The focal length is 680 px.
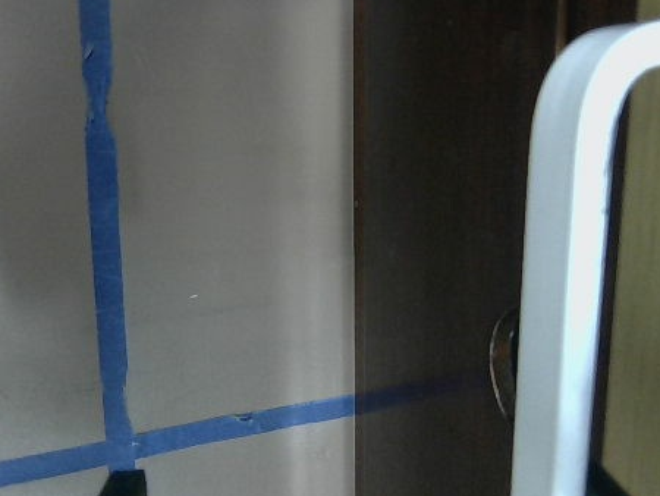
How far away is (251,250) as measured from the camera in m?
0.27

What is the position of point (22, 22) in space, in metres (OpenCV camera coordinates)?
(-0.101, -0.074, 0.217)

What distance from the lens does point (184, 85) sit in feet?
0.80

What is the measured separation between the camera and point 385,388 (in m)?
0.27

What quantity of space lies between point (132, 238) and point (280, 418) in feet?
0.33

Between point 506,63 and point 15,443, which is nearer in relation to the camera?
point 506,63

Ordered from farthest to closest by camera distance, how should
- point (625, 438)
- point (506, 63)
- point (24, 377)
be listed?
point (24, 377) > point (506, 63) > point (625, 438)

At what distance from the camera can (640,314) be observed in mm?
146

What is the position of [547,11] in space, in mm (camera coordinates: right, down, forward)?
(52, -57, 166)

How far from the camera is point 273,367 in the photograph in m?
0.28

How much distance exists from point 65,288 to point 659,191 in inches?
7.53

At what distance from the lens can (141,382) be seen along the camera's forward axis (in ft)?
0.85

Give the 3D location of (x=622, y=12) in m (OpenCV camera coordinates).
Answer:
(0.063, -0.050, 0.148)

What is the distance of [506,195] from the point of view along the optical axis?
0.19 meters

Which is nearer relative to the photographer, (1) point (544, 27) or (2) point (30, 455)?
(1) point (544, 27)

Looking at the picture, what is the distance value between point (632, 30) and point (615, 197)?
0.04m

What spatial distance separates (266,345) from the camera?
27.7 cm

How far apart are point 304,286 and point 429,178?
8.0cm

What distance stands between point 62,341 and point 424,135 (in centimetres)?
14.7

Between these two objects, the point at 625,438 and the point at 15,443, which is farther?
the point at 15,443

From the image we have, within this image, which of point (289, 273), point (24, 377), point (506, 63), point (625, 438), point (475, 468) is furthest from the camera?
point (289, 273)

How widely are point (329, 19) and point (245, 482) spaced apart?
191mm

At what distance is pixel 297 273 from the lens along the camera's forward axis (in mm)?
276
